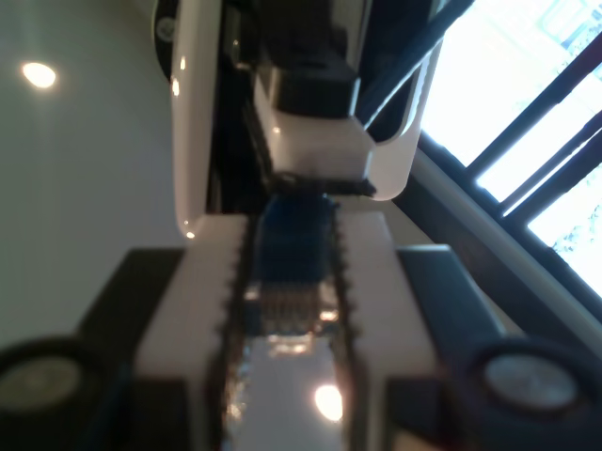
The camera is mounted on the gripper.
the surface at 71,125 camera range = 7.6 feet
the surface at 120,36 distance from viewpoint = 8.3 feet
closest between the surface at 513,23 and the surface at 30,132 = The surface at 30,132
the surface at 43,129 depth (from camera) = 7.4 feet
